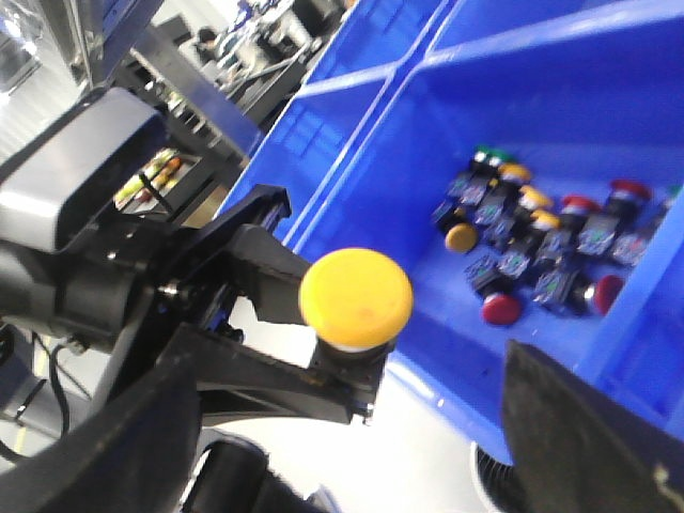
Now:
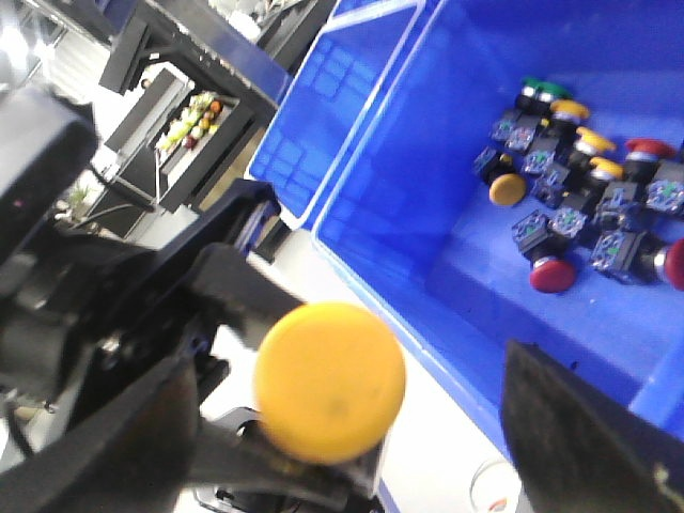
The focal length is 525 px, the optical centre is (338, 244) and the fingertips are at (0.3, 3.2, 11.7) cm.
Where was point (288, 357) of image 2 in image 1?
[328, 281]
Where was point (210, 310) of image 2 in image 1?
[236, 280]
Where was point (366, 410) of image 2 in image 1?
[386, 315]
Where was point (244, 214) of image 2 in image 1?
[262, 212]
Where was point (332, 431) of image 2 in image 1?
[362, 327]
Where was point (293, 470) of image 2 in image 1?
[317, 382]
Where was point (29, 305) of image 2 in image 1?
[98, 258]
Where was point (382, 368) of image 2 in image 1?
[397, 289]
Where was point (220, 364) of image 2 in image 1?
[237, 332]
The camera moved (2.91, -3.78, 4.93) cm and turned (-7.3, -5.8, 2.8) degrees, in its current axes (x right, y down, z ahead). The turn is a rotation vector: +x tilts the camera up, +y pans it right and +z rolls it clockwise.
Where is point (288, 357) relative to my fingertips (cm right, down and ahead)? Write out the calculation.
Same point in image 1: (328, 281)
Lens distortion: small
Corrected for the turn = (328, 281) rotated by (7.3, 5.8, -2.8) degrees = (381, 213)
Shift in y = 213 - 357 = -144 px
Pixels from centre = 213 - 244 = -31 px
Depth = (focal length * move down - pixels from centre * move ahead) / shift = (525 * (-3.78) - (-31) * 4.93) / (-144) = (-1984.5 - (-152.83)) / (-144) = -1831.67 / (-144) = 12.7 cm
Right of the camera = (x - centre x) * depth / focal length = (288 - 338) * 12.7 / 525 = -1.2 cm
Down from the camera = (y - centre y) * depth / focal length = (357 - 244) * 12.7 / 525 = 2.7 cm
From the fingertips = (right, down, depth) - fingertips = (-1.2, 2.7, 12.7) - (0.3, 3.2, 11.7) = (-1.5, -0.5, 1.0) cm
Would closing now pinch that exact spot? maybe
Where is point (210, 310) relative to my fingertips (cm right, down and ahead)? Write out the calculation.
Same point in image 1: (236, 280)
Lens distortion: small
Corrected for the turn = (236, 280) rotated by (7.3, 5.8, -2.8) degrees = (291, 217)
Shift in y = 217 - 310 = -93 px
Pixels from centre = 217 - 244 = -27 px
Depth = (focal length * move down - pixels from centre * move ahead) / shift = (525 * (-3.78) - (-27) * 4.93) / (-93) = (-1984.5 - (-133.11)) / (-93) = -1851.39 / (-93) = 19.9 cm
Right of the camera = (x - centre x) * depth / focal length = (210 - 338) * 19.9 / 525 = -4.9 cm
Down from the camera = (y - centre y) * depth / focal length = (310 - 244) * 19.9 / 525 = 2.5 cm
From the fingertips = (right, down, depth) - fingertips = (-4.9, 2.5, 19.9) - (0.3, 3.2, 11.7) = (-5.2, -0.7, 8.2) cm
Would closing now pinch that exact spot? no
